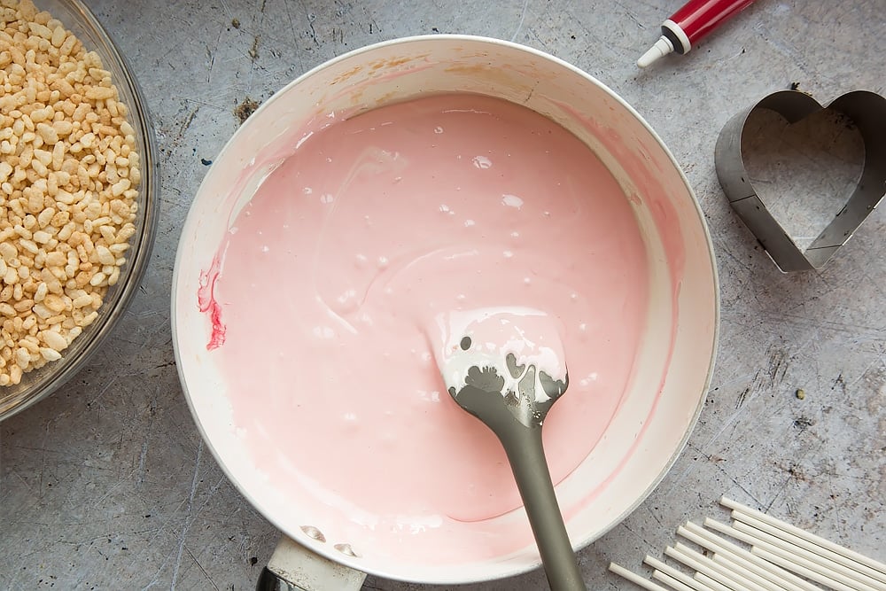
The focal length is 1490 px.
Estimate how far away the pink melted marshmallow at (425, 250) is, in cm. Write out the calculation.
Edges: (433, 97), (433, 558)
Real size: about 19.6 cm
Apparent size = 558 - 97 = 461 px
Distance = focal length * real size / apparent size = 1490 * 19.6 / 461 = 63.3 cm
